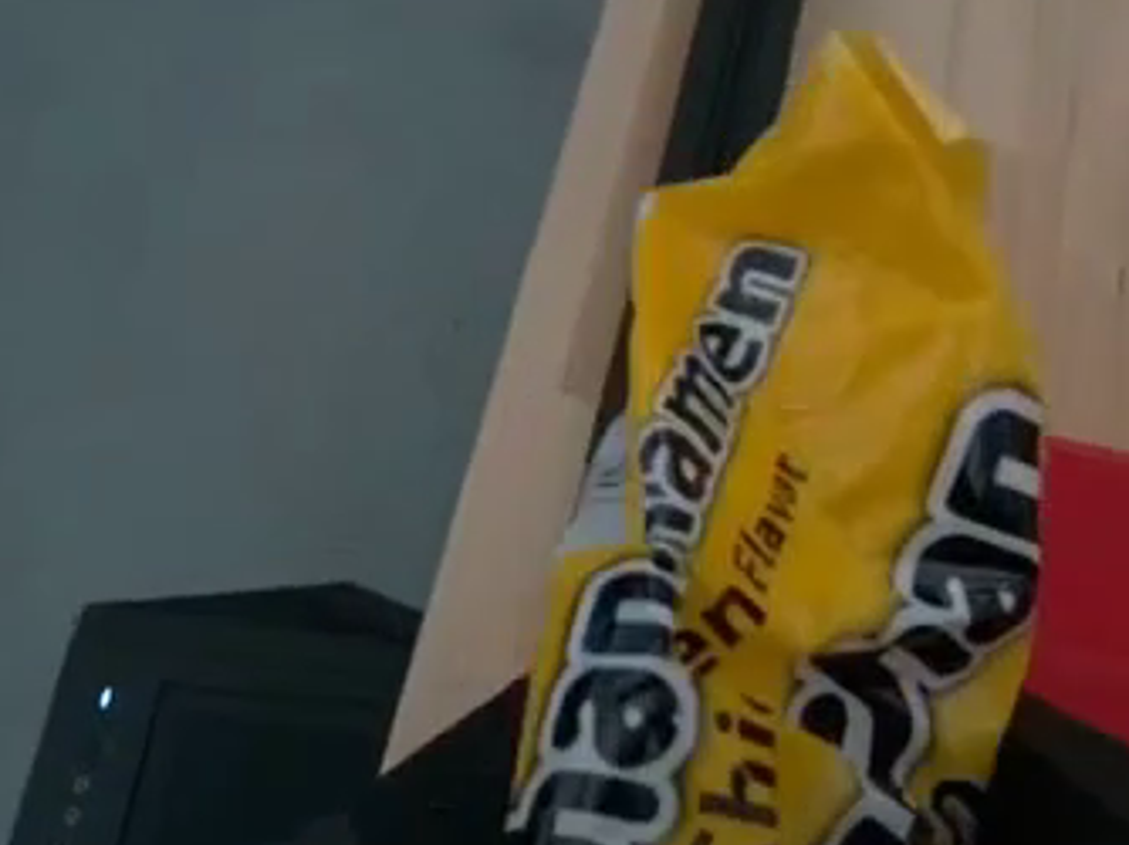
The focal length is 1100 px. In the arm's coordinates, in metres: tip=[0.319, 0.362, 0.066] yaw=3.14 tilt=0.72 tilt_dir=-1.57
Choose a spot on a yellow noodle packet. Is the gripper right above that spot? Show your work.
Yellow noodle packet: pixel (772, 633)
Going straight down, the gripper lands at: (781, 731)
Gap right in the image ≈ -0.004 m
Gap up in the image ≈ -0.001 m
Image right, in the arm's axes = (cos(yaw), sin(yaw)) = (cos(3.14), sin(3.14)) = (-1.000, 0.002)
Image up, in the arm's axes = (-sin(yaw), cos(yaw)) = (-0.002, -1.000)
Move = gap right * image right + gap up * image up = -0.004 * (-1.000, 0.002) + (-0.001) * (-0.002, -1.000) = (0.004, 0.001) m
Goal = tip + move = (0.319, 0.362) + (0.004, 0.001) = (0.323, 0.363) m
Distance to move = sqrt(0.004^2 + 0.001^2) = 0.004 m
Lined up (within 0.02 m)? 0.004 < 0.02, so yes
